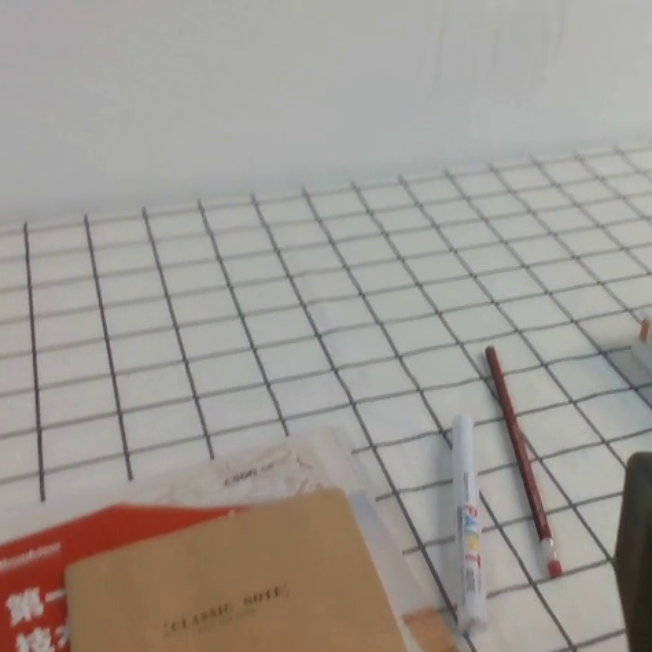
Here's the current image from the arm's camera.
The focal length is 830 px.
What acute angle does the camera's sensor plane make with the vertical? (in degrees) 37 degrees.
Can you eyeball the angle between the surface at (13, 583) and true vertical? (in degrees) 89 degrees.
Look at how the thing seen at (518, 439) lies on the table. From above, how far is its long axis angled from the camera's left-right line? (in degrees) 81 degrees.
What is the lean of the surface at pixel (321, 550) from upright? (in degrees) 87 degrees.
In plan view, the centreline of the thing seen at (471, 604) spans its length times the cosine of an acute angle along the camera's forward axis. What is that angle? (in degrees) 5 degrees.
